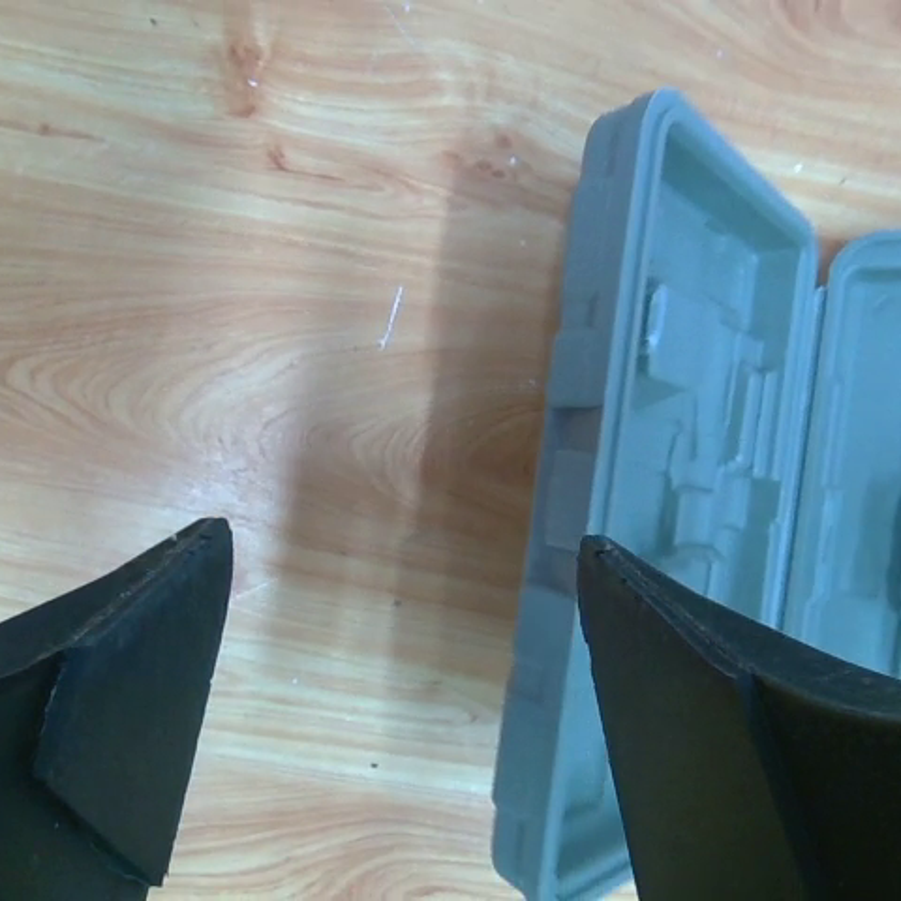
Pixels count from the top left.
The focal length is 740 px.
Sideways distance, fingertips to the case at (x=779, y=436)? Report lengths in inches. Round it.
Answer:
right 5
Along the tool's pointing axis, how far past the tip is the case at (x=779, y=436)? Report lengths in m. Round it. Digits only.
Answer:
0.08
